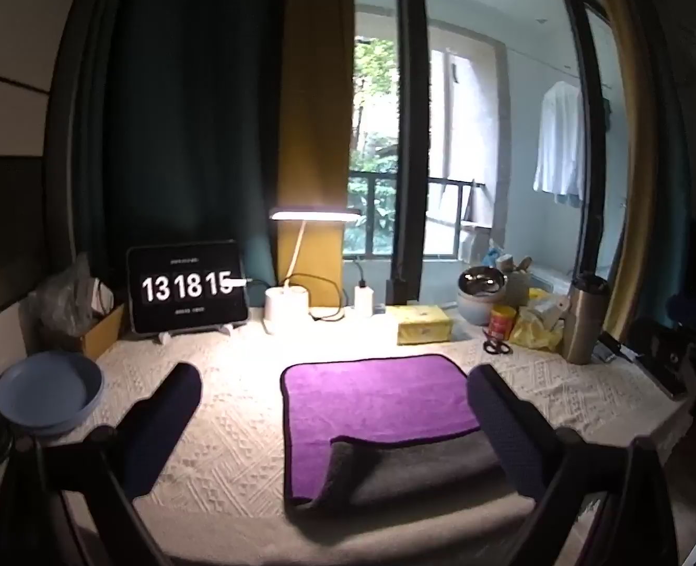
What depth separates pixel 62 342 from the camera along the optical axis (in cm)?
37.3

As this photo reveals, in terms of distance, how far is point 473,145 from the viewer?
255.6 centimetres

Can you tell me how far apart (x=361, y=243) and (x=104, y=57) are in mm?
2298

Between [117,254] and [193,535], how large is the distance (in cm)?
63.2

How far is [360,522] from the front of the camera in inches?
9.62

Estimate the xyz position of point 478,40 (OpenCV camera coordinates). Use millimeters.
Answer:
(1150, -2050, 1977)

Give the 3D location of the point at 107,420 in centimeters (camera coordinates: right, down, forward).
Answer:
(-32.1, 19.0, 31.0)

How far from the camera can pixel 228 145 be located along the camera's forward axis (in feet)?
1.892

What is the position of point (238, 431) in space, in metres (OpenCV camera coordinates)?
(-0.137, 0.191, 0.360)

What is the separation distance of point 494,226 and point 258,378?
2.456m

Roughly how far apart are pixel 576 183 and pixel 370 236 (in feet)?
5.348

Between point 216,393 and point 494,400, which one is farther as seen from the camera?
point 216,393

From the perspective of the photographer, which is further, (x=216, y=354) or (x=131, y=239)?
(x=131, y=239)

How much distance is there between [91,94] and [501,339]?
1029 millimetres

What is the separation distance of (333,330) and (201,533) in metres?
0.509

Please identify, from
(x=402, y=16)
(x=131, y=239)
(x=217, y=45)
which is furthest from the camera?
(x=402, y=16)

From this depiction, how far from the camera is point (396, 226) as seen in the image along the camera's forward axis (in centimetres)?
89.3

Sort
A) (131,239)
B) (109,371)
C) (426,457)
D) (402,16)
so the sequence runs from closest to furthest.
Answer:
(426,457)
(109,371)
(131,239)
(402,16)

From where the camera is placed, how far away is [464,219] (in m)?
2.669

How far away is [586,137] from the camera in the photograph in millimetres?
912

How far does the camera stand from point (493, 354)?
0.579 meters

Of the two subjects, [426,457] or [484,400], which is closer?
[484,400]

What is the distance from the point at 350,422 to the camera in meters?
0.397
